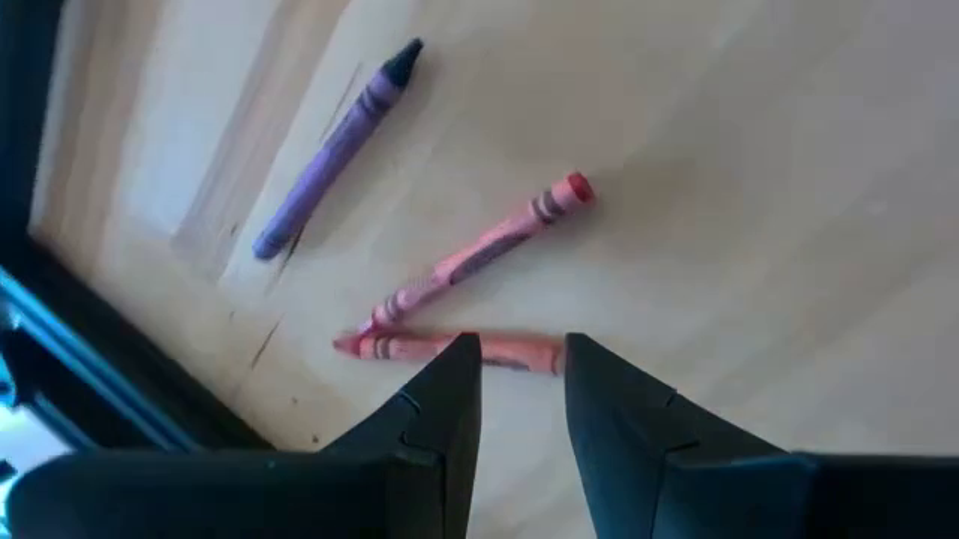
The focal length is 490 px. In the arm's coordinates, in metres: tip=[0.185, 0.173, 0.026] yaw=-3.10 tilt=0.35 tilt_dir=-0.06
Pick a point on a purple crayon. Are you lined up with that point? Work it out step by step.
Purple crayon: pixel (333, 150)
Going straight down, the gripper lands at: (563, 297)
Error right in the picture ≈ -0.072 m
Error up in the picture ≈ 0.042 m
Picture right, in the arm's axes = (cos(yaw), sin(yaw)) = (cos(-3.10), sin(-3.10)) = (-0.999, -0.042)
Picture up, in the arm's axes = (-sin(yaw), cos(yaw)) = (0.042, -0.999)
Move = error right × picture right + error up × picture up = -0.072 × (-0.999, -0.042) + 0.042 × (0.042, -0.999) = (0.074, -0.039) m
New position = tip + move = (0.185, 0.173) + (0.074, -0.039) = (0.259, 0.134) m
Distance to move = √(0.074² + (-0.039)²) = 0.084 m
Lined up (within 0.02 m)? 0.084 ≥ 0.02, so no
